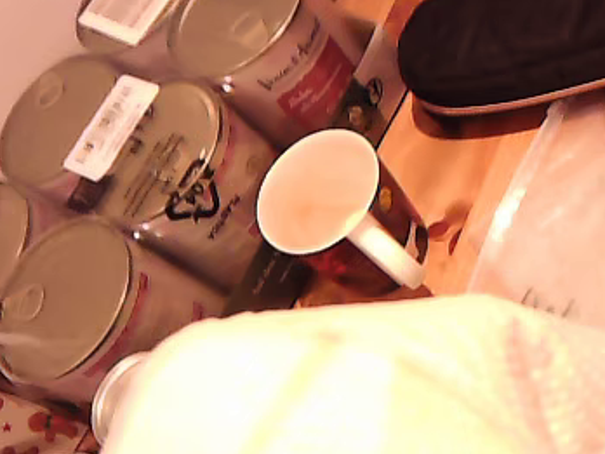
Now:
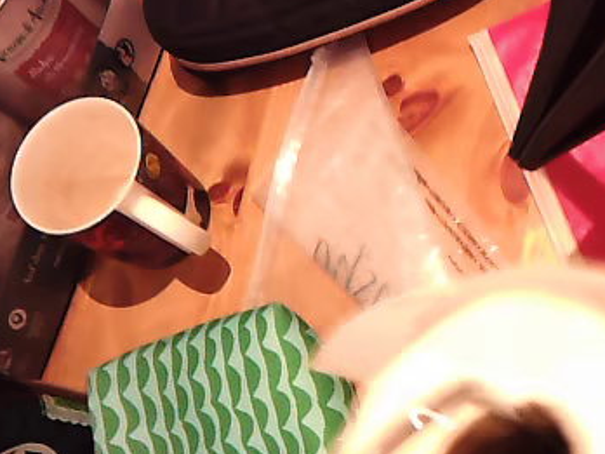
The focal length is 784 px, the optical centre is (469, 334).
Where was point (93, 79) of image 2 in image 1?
[342, 113]
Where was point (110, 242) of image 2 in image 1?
[334, 266]
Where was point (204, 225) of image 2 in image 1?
[420, 260]
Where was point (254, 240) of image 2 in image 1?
[464, 281]
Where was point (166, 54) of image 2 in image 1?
[409, 96]
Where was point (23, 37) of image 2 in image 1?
[289, 69]
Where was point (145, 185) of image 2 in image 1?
[375, 216]
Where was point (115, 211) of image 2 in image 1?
[345, 238]
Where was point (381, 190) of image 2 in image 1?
[599, 247]
